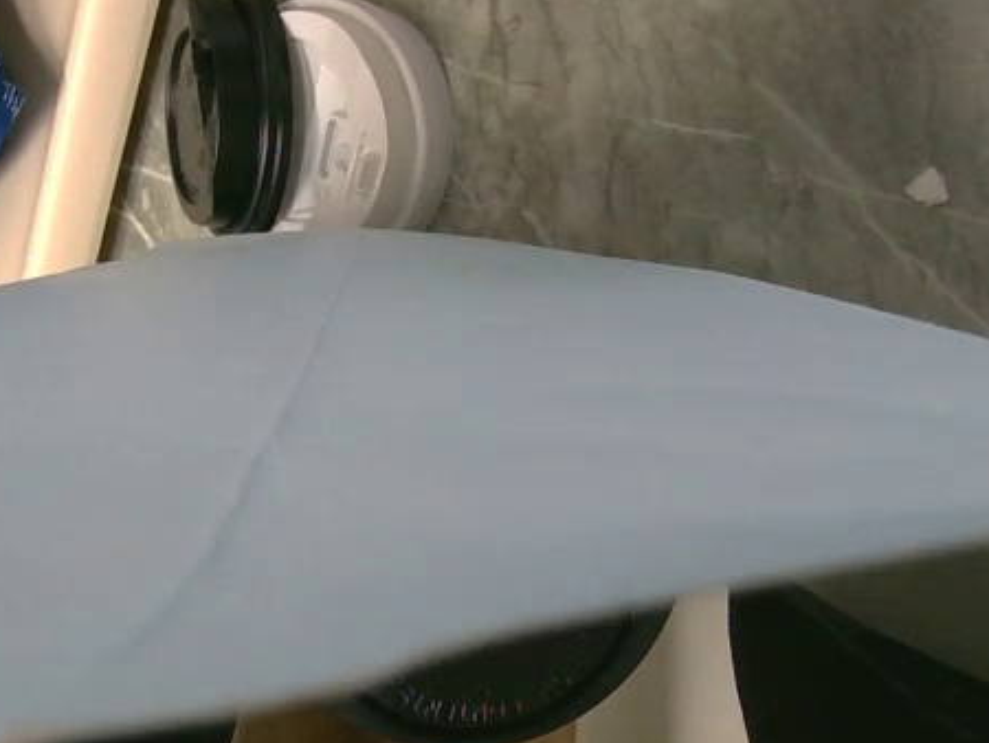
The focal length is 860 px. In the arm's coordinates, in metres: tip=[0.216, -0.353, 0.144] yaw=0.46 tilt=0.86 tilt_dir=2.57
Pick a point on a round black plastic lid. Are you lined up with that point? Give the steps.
Round black plastic lid: at (234, 108)
Going straight down, the gripper lands at: (737, 474)
Offset right in the image ≈ -0.152 m
Offset up in the image ≈ 0.111 m
Image right, in the arm's axes = (cos(yaw), sin(yaw)) = (cos(0.46), sin(0.46)) = (0.896, 0.444)
Image up, in the arm's axes = (-sin(yaw), cos(yaw)) = (-0.444, 0.896)
Move = offset right × image right + offset up × image up = -0.152 × (0.896, 0.444) + 0.111 × (-0.444, 0.896) = (-0.185, 0.032) m
Target = tip + move = (0.216, -0.353) + (-0.185, 0.032) = (0.031, -0.321) m
Length of the move = √((-0.185)² + 0.032²) = 0.188 m
Lined up (within 0.02 m)? 0.188 ≥ 0.02, so no
